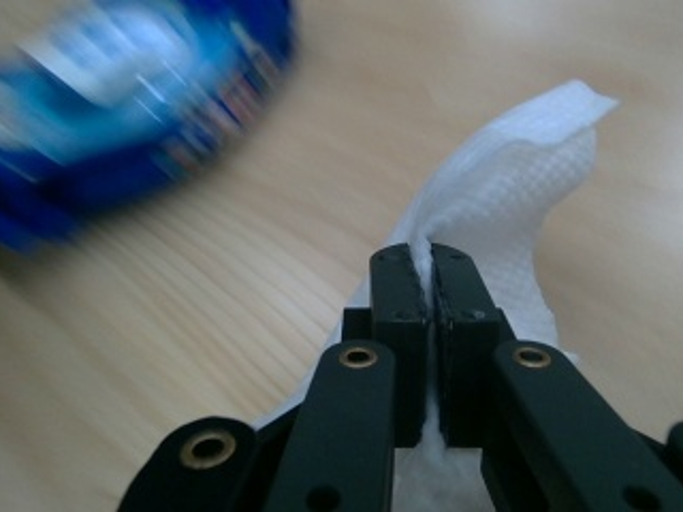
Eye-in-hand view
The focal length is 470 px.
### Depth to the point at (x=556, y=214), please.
190 mm

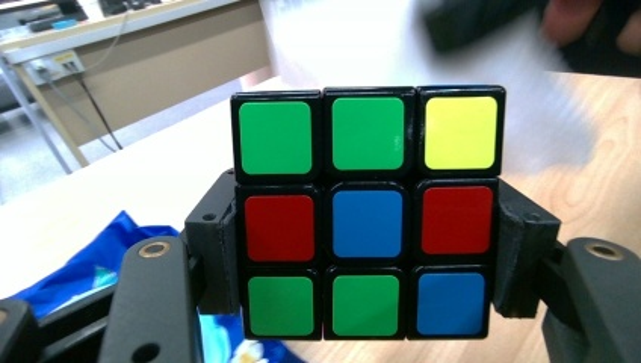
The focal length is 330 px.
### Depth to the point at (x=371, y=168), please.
73 mm

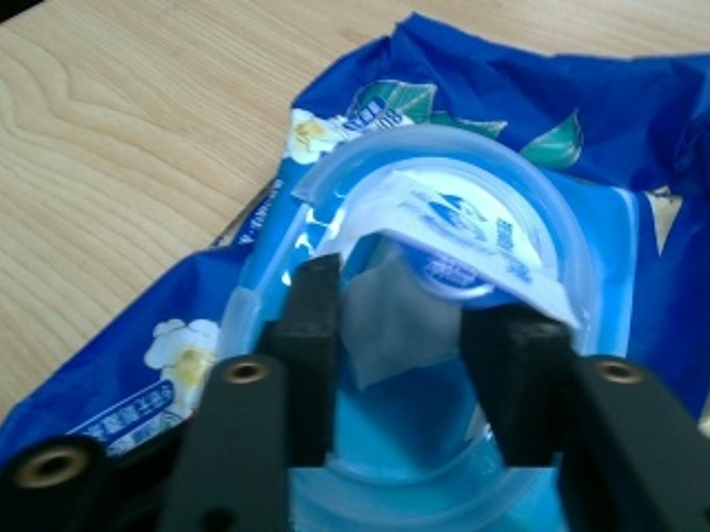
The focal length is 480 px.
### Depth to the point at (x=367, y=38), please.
221 mm

